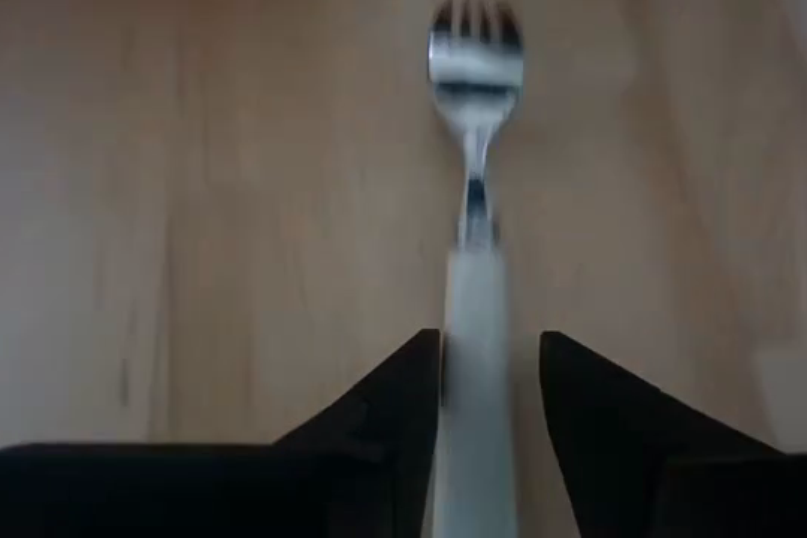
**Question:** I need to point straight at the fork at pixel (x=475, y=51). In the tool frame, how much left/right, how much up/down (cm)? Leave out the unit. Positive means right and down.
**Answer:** -0.5, -6.6

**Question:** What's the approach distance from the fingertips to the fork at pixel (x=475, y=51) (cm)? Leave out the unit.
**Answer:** 3.4

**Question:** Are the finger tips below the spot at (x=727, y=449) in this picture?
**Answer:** no

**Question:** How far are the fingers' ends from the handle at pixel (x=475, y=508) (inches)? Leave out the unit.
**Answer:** 1.3

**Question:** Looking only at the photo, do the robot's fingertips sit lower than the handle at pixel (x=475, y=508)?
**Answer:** no

